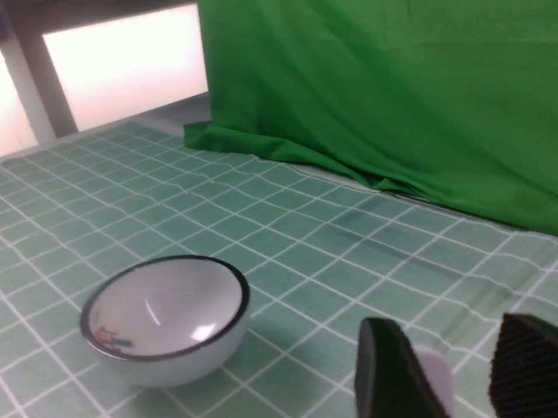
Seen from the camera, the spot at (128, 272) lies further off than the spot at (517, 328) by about 27.1 centimetres.
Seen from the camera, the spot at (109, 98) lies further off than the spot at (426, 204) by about 98.0 centimetres.
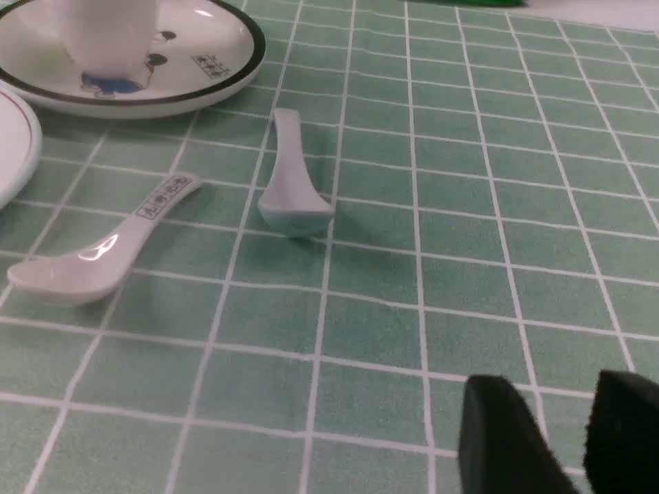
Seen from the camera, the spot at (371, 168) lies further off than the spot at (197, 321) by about 10.6 centimetres.
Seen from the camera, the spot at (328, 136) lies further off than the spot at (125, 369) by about 15.1 centimetres.
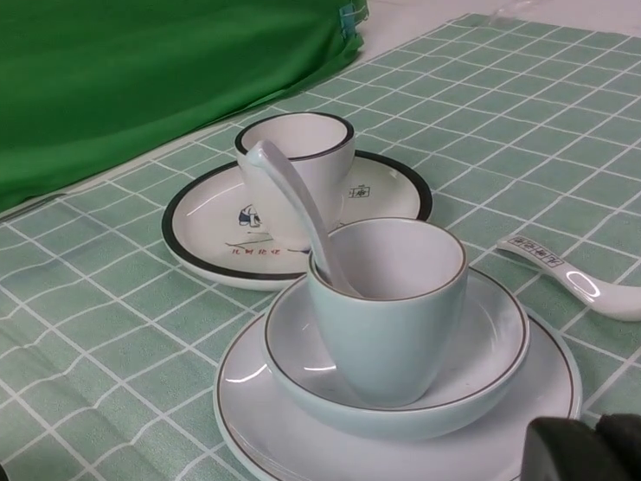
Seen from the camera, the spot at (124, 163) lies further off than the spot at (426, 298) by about 35.8 centimetres.
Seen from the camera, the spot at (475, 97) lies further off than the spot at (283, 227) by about 23.7 centimetres.
